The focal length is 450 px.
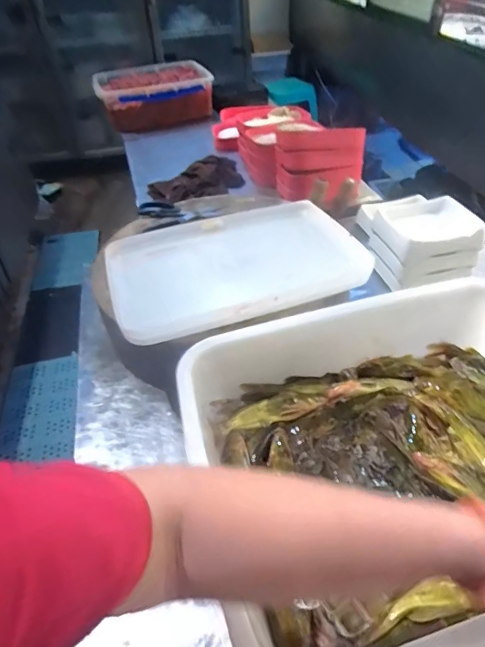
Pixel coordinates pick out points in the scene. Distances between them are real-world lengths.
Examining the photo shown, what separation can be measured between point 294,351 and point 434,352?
208 millimetres

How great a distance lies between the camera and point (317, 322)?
56.7 cm

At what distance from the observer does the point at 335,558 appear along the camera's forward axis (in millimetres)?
277

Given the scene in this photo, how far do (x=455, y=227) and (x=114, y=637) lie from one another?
2.973ft

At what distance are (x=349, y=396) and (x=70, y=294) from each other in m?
1.797

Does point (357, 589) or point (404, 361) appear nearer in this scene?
point (357, 589)

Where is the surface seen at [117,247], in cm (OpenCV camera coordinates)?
(-20.0, -12.4, 73.3)

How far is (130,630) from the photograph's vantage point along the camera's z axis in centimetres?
74.3

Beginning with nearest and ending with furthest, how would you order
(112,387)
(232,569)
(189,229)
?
(232,569) → (112,387) → (189,229)

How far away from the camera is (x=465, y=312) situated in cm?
59.8

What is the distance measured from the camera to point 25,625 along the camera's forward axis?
185 millimetres

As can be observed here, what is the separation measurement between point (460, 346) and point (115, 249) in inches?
21.32

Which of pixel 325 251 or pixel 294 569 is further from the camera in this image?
pixel 325 251

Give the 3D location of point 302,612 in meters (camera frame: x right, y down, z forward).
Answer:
(0.053, 0.252, 0.402)

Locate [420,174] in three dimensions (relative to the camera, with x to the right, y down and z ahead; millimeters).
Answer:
(808, -674, 2008)

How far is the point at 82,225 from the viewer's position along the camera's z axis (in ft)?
8.358

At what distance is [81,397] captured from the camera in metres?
0.668

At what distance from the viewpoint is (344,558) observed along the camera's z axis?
27.7cm

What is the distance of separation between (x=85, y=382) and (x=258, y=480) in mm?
463

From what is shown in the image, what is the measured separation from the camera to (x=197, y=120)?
4.829ft

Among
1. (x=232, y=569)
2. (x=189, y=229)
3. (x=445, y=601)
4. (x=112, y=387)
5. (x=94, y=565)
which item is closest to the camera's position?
(x=94, y=565)

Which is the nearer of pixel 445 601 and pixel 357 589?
pixel 357 589

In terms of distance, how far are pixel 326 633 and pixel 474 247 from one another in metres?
0.611
